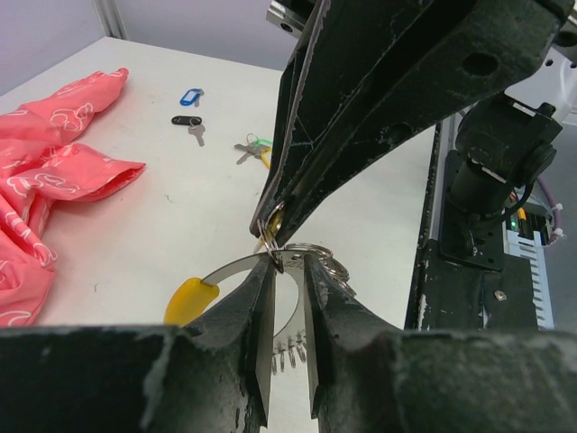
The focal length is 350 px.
Where along the depth axis is the spot at pixel (x=424, y=112), counting from the camera? Reply in plain English. -> About 98 millimeters.
800 millimeters — is the spot at pixel (x=513, y=122) closer than that to the camera? Yes or no? -> yes
If I drew a straight line from the spot at pixel (x=521, y=234) to the spot at pixel (x=162, y=27), how long would it be? Reply in plain English. -> About 778 millimeters.
Depth-wise, the spot at pixel (x=286, y=74) or the spot at pixel (x=162, y=27): which comes first? Reply in plain English. -> The spot at pixel (x=286, y=74).
Measure how far the spot at pixel (x=259, y=161) and the spot at pixel (x=313, y=275) are from each other. Reply in plain English. -> About 393 millimeters, straight-line.
Is the spot at pixel (x=521, y=234) less than 600 millimeters from the camera? Yes or no? -> yes
I want to know how far the spot at pixel (x=313, y=275) is from the camera. Reply in plain English. -> 115 millimeters or so.
